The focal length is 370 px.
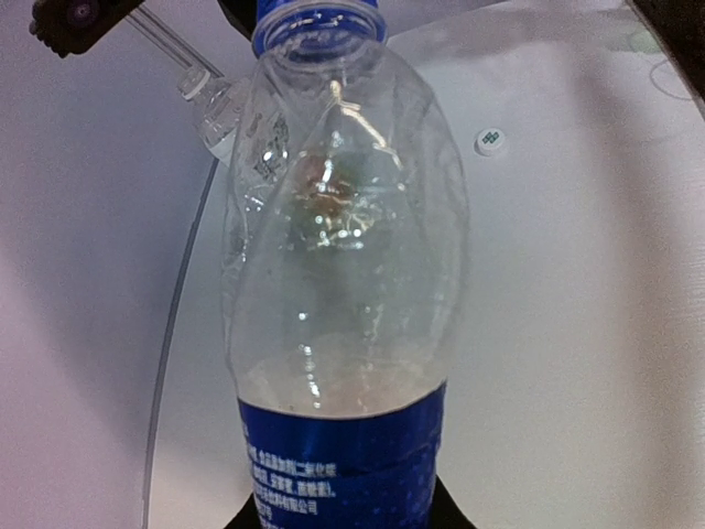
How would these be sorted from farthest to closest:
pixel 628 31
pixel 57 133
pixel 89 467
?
pixel 57 133
pixel 89 467
pixel 628 31

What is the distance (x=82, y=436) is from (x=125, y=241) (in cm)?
30.3

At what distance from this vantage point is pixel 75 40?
11.5 centimetres

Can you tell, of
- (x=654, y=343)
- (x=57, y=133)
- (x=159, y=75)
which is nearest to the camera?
(x=654, y=343)

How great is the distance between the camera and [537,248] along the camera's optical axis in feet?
0.959

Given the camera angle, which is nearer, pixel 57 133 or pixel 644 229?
pixel 644 229

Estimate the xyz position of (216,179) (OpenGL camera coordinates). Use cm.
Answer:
(-23.3, 13.9, -61.8)

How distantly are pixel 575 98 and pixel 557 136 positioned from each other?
0.184 ft

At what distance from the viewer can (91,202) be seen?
46.9cm

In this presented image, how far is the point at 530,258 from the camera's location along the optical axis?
0.293 m

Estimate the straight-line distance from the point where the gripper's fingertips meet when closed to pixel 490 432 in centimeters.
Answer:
21.3

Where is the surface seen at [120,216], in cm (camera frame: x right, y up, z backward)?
(-35.9, 6.5, -51.0)

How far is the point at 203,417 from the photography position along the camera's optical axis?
42.0cm

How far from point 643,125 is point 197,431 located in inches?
24.02

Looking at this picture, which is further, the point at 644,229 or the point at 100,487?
the point at 100,487

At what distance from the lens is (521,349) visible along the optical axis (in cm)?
26.9

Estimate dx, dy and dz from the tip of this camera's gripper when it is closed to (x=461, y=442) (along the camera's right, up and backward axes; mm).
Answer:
(88, -94, -172)

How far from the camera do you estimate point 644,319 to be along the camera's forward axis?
0.730 feet

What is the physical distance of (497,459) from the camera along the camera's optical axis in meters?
0.245

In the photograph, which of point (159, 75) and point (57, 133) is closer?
point (57, 133)

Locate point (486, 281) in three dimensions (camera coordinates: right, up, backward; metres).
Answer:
(0.117, -0.020, -0.307)

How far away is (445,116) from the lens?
40.1cm

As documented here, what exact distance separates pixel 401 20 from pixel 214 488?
0.720 m

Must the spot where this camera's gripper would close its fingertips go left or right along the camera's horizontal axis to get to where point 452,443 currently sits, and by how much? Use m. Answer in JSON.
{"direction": "right", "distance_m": 0.082}

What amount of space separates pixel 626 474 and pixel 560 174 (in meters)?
0.260

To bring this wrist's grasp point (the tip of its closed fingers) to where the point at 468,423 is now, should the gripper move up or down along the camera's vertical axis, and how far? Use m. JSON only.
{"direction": "down", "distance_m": 0.079}

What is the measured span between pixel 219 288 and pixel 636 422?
0.495 meters
